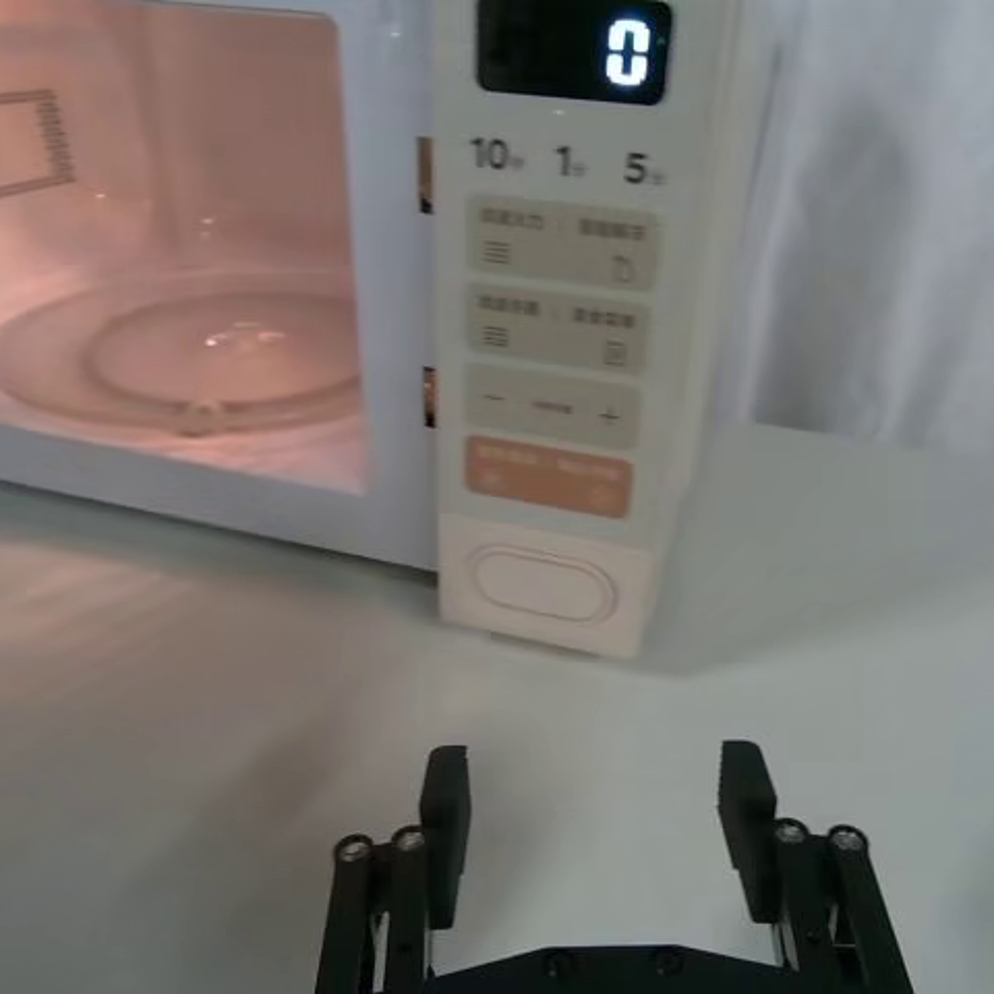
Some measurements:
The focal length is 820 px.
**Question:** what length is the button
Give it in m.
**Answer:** 0.057 m

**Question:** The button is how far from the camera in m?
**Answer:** 0.309 m

